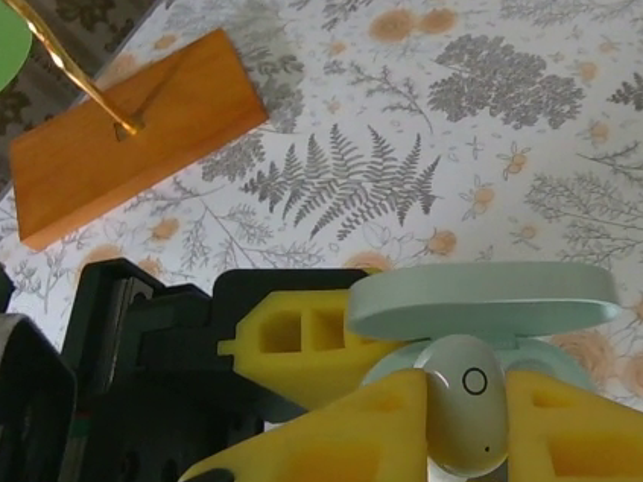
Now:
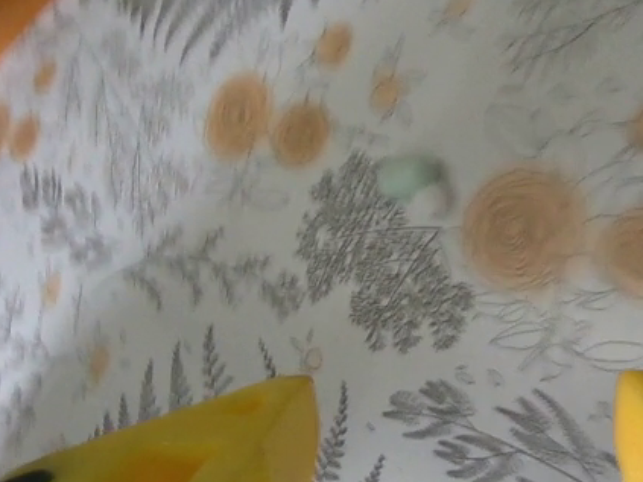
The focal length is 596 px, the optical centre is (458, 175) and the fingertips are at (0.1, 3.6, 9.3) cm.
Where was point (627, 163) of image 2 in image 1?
[635, 328]
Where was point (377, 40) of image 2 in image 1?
[474, 245]
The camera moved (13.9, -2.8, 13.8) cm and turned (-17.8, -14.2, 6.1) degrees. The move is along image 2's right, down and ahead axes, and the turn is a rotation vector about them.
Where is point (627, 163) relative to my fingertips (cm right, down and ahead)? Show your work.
Match in image 1: (635, 328)
Lens distortion: small
Corrected for the turn = (635, 328) rotated by (17.8, 14.2, -6.1) degrees = (813, 116)
Parallax in x = 813 − 627 = 186 px
Pixels from centre = 813 − 458 = 355 px
Depth = (focal length × move right − pixels from centre × move ahead) / parallax = (596 × 13.9 − 355 × 13.8) / 186 = (8284.4 − 4899) / 186 = 3385.4 / 186 = 18.2 cm
Right of the camera = (x − centre x) × depth / focal length = (627 − 458) × 18.2 / 596 = 5.2 cm
Down from the camera = (y − centre y) × depth / focal length = (163 − 175) × 18.2 / 596 = -0.4 cm
Offset = (right, down, depth) − fingertips = (5.2, -0.4, 18.2) − (0.1, 3.6, 9.3) = (5.1, -4.0, 8.9) cm
Would closing now pinch that exact spot? no
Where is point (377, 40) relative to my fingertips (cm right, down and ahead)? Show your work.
Match in image 1: (474, 245)
Lens distortion: small
Corrected for the turn = (474, 245) rotated by (17.8, 14.2, -6.1) degrees = (626, 46)
Parallax in x = 626 − 377 = 249 px
Pixels from centre = 626 − 458 = 168 px
Depth = (focal length × move right − pixels from centre × move ahead) / parallax = (596 × 13.9 − 168 × 13.8) / 249 = (8284.4 − 2318.4) / 249 = 5966 / 249 = 24.0 cm
Right of the camera = (x − centre x) × depth / focal length = (377 − 458) × 24.0 / 596 = -3.3 cm
Down from the camera = (y − centre y) × depth / focal length = (40 − 175) × 24.0 / 596 = -5.4 cm
Offset = (right, down, depth) − fingertips = (-3.3, -5.4, 24.0) − (0.1, 3.6, 9.3) = (-3.4, -9.0, 14.7) cm
Would closing now pinch that exact spot? no
